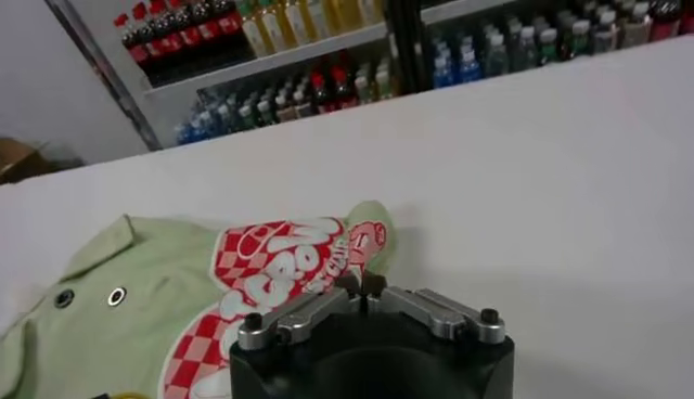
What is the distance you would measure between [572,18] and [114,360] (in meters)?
1.278

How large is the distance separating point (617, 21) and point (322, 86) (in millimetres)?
846

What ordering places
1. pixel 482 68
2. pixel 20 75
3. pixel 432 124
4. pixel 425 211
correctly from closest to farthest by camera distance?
pixel 425 211, pixel 432 124, pixel 482 68, pixel 20 75

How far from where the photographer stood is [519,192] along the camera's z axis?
0.250m

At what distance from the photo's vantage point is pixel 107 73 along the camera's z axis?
1192 millimetres

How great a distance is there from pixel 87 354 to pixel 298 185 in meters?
0.209

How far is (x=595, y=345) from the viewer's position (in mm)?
164

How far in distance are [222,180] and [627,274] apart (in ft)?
1.173

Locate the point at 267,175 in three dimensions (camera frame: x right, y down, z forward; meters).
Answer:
(-0.087, -0.030, 0.374)

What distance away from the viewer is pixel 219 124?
1.322 metres

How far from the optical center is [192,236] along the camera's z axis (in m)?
0.325

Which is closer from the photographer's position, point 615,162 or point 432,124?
point 615,162

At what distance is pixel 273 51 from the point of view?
1.141 metres

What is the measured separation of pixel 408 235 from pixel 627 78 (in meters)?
0.252

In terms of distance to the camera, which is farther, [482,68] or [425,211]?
[482,68]

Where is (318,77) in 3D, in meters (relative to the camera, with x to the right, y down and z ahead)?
(-0.109, -0.418, 1.189)

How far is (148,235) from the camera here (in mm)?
350

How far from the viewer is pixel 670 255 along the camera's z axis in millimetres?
184

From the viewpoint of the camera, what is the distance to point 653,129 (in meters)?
0.258

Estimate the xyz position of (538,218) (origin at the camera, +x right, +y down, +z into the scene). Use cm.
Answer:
(11.9, 0.9, 22.8)

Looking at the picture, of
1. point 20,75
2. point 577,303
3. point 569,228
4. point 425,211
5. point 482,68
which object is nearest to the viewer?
point 577,303

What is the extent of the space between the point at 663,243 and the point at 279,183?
29.2 centimetres

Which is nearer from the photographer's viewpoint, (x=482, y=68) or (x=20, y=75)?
(x=482, y=68)
